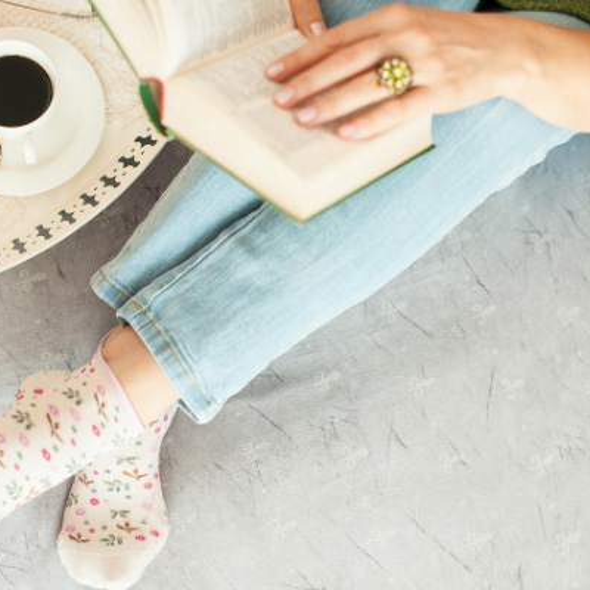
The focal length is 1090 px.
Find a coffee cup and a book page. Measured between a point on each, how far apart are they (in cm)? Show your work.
Coffee cup: pixel (15, 96), depth ≈ 90.4 cm
Book page: pixel (258, 106), depth ≈ 75.9 cm
Gap across the image ≈ 20.5 cm
Depth gap = 90.4 - 75.9 = 14.5 cm
Total distance = √(gap across the image² + depth gap²) = √(20.5² + 14.5²) = 25.1 cm
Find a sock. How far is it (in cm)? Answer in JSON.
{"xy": [9, 455], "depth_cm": 85.5}
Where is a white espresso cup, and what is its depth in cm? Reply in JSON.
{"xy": [27, 132], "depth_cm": 89.9}
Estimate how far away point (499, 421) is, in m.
1.036
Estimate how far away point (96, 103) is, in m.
0.951
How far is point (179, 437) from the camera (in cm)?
105.6
